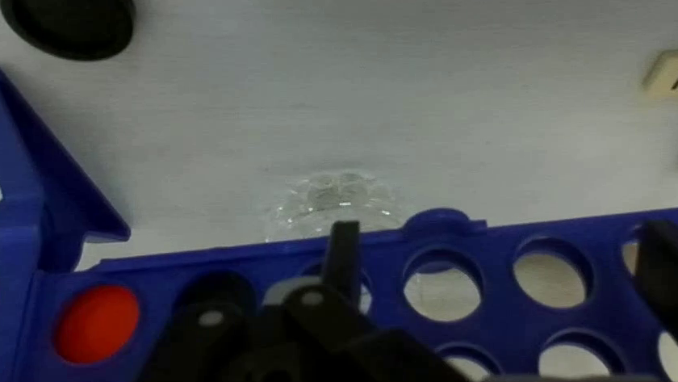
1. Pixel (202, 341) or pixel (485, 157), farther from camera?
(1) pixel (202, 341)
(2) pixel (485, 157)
2
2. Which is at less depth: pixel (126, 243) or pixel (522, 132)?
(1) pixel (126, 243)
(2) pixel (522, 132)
2
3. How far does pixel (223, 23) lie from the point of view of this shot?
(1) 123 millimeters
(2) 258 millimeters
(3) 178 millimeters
3
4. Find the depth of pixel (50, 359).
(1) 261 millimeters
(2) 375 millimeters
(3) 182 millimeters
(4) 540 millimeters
3
